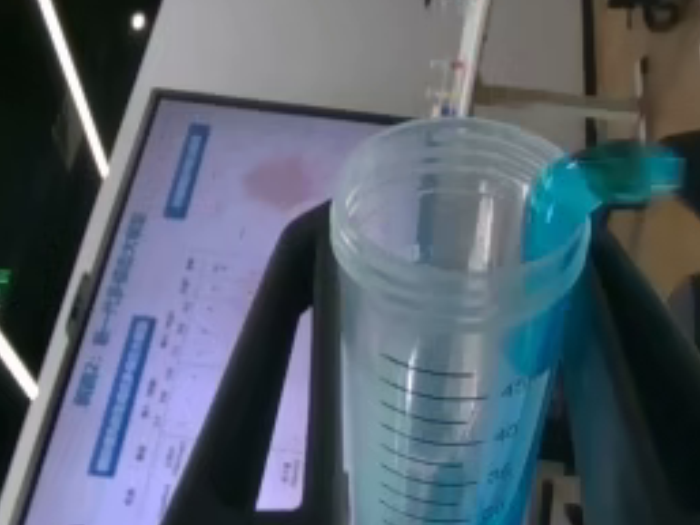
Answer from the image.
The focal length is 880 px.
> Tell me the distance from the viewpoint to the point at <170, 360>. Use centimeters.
296.6
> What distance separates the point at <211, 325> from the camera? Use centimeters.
303.9
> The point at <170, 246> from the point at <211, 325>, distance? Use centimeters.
34.8
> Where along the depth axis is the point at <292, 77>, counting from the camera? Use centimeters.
380.5
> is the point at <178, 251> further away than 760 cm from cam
no
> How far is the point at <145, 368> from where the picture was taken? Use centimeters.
295.3
